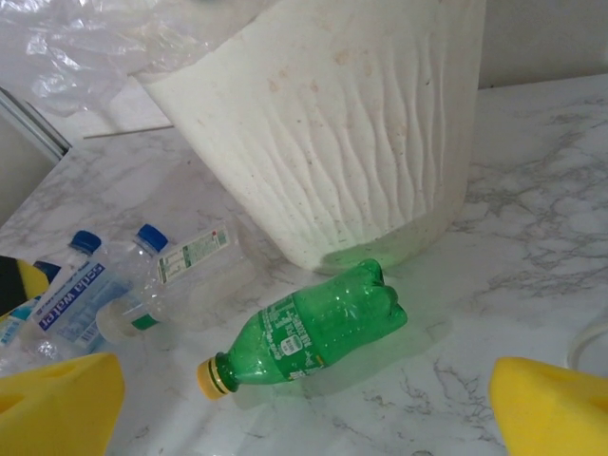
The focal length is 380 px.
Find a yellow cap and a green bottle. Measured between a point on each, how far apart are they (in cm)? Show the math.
Yellow cap: at (212, 385), depth ≈ 27.4 cm
Green bottle: at (309, 330), depth ≈ 25.5 cm
Gap in the image plane ≈ 8.5 cm
Depth gap = 27.4 - 25.5 = 1.9 cm
Straight-line distance = √(gap in the image plane² + depth gap²) = √(8.5² + 1.9²) = 8.7 cm
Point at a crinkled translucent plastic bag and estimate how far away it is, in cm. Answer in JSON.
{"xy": [70, 52], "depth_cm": 14.9}
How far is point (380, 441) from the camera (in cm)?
25.1
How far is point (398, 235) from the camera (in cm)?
29.2
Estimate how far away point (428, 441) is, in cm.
24.2
